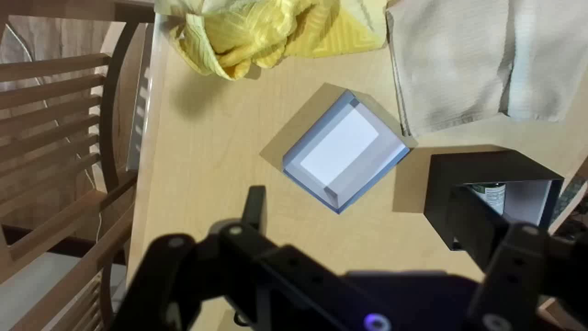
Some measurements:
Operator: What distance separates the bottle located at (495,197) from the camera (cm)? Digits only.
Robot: 56.5
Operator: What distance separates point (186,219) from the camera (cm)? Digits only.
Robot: 60.8
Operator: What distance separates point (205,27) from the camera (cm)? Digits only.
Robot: 43.1
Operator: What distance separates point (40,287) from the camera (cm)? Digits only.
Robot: 122.4
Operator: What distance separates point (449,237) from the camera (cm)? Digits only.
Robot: 54.4
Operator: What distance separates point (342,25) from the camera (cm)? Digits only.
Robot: 45.7
